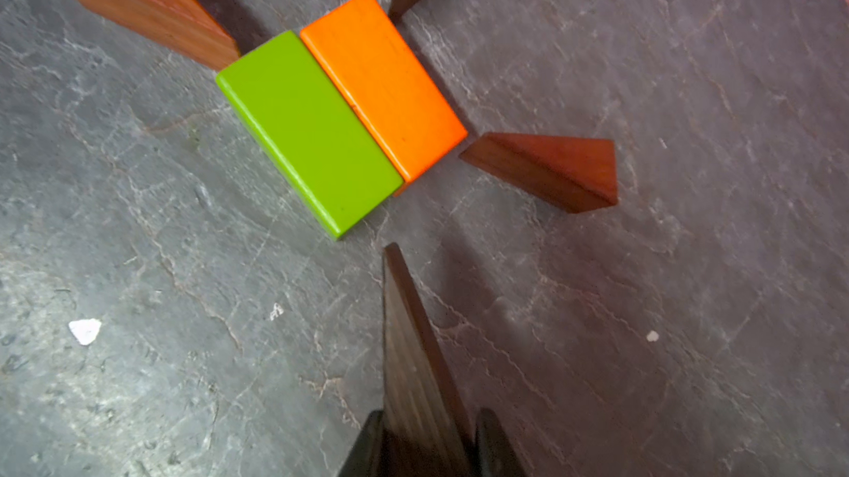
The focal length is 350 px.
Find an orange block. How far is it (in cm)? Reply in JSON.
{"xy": [360, 50], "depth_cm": 12.1}
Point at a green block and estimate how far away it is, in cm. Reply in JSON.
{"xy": [291, 106], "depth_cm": 11.3}
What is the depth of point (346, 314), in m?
0.141
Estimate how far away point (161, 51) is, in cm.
13.0
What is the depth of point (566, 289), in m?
0.170
